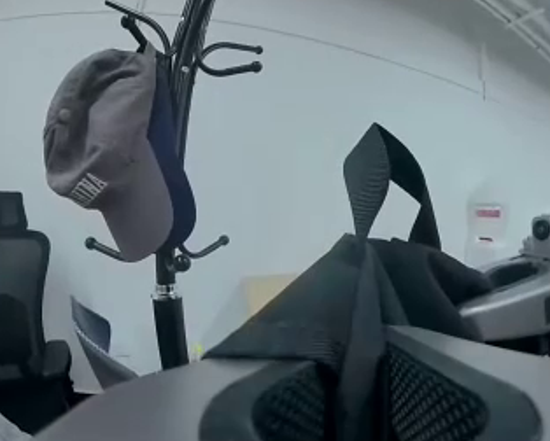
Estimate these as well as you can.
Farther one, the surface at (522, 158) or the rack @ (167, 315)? the surface at (522, 158)
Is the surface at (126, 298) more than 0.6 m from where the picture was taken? yep
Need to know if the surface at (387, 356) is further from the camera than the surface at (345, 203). nope
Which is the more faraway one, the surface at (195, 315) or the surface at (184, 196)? the surface at (195, 315)
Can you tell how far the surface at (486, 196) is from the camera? 1.56 m
